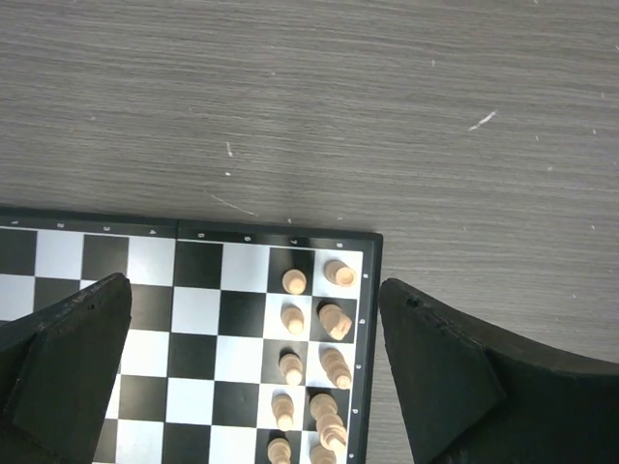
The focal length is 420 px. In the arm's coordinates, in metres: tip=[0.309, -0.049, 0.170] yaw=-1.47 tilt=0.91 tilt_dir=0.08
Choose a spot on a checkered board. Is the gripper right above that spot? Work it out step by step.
Checkered board: pixel (199, 379)
Going straight down, the gripper lands at: (251, 267)
Gap right in the image ≈ -0.036 m
Gap up in the image ≈ -0.077 m
Image right, in the arm's axes = (cos(yaw), sin(yaw)) = (cos(-1.47), sin(-1.47)) = (0.101, -0.995)
Image up, in the arm's axes = (-sin(yaw), cos(yaw)) = (0.995, 0.101)
Move = gap right × image right + gap up × image up = -0.036 × (0.101, -0.995) + (-0.077) × (0.995, 0.101) = (-0.080, 0.028) m
Goal = tip + move = (0.309, -0.049) + (-0.080, 0.028) = (0.229, -0.021) m
Distance to move = √((-0.080)² + 0.028²) = 0.085 m
Lined up (within 0.02 m)? 0.085 ≥ 0.02, so no
